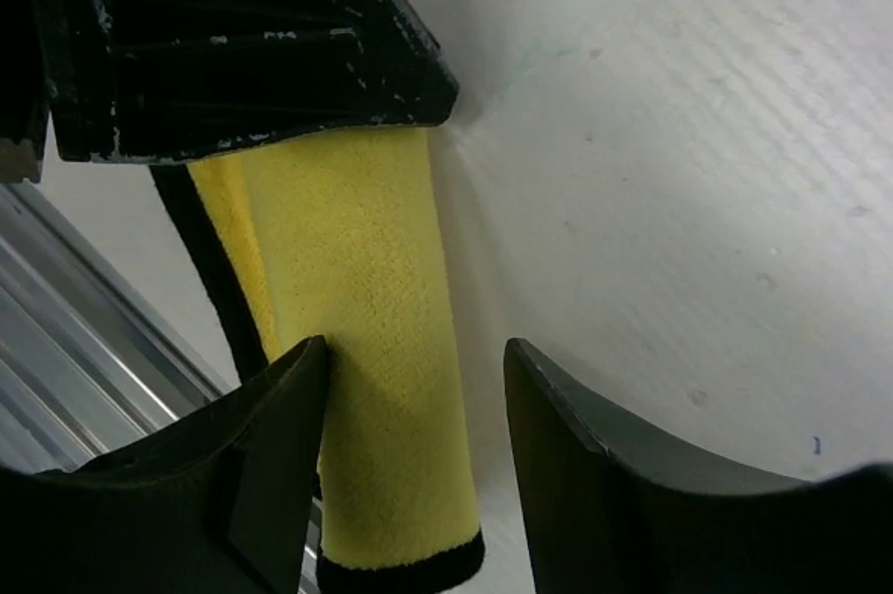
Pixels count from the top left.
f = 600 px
end effector to the yellow towel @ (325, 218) axial = 2.3 centimetres
the yellow towel horizontal side vs hand = Left
